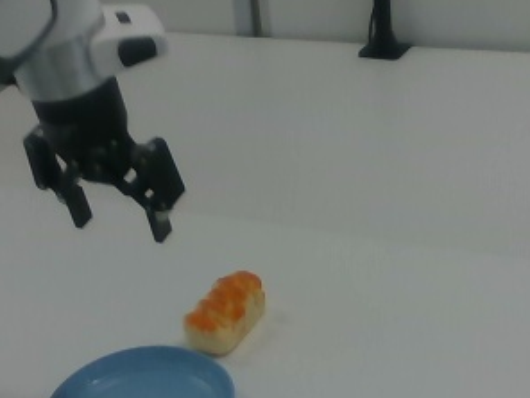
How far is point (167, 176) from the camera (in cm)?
94.2
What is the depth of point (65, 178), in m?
0.984
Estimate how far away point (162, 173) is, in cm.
93.6
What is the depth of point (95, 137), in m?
0.916
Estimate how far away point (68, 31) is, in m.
0.851
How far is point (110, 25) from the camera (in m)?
0.879
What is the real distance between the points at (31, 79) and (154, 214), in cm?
17.1
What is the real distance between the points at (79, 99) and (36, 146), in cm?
10.2
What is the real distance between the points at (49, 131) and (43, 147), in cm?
7.2
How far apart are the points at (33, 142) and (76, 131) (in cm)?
8.6
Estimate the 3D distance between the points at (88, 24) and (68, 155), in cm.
14.3
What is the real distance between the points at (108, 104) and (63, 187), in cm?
12.2
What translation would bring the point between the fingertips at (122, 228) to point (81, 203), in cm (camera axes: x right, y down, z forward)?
-4.0, -2.4, 1.0
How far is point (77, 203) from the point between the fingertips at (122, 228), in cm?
4.9
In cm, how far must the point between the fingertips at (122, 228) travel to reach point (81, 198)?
5.0
